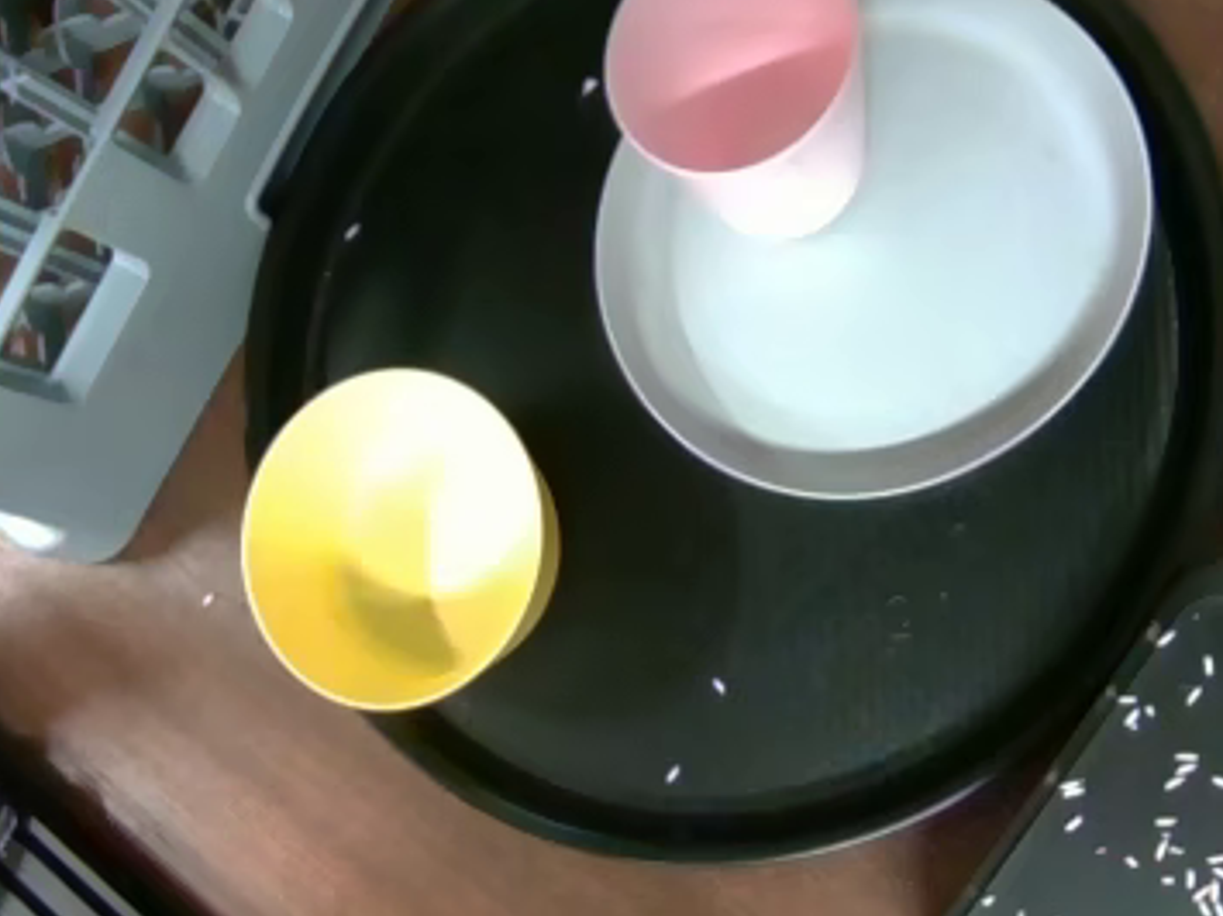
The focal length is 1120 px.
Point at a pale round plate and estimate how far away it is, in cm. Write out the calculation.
Location: (852, 356)
Edge pixels: (661, 418), (1112, 66)
Apparent size = sqrt((1112 - 661)**2 + (418 - 66)**2) = 572 px
Physical size ~ 18.7 cm
Depth = focal length * physical size / apparent size = 1120 * 18.7 / 572 = 36.6 cm
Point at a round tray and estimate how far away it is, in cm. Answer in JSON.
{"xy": [797, 662], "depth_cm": 39.8}
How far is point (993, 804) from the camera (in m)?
0.38
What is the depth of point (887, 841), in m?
0.39
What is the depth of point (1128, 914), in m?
0.36
